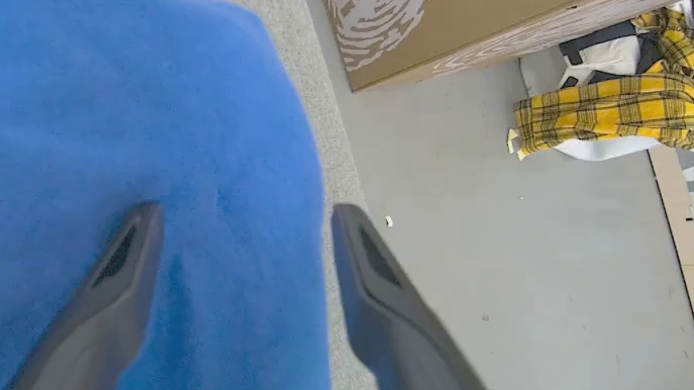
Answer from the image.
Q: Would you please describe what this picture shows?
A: A gripper's two grey fingers are held over a soft blue cloth, with a cardboard box and a yellow and black plaid fabric on the grey floor beyond.
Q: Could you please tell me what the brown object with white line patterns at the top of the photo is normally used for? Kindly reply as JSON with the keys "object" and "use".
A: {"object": "cardboard box", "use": "storing or shipping items"}
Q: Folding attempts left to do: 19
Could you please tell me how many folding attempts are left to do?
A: 19 folding attempts
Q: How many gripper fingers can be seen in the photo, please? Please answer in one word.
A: Two
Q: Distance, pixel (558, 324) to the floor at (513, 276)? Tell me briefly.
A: That's roughly 17.1 centimeters.
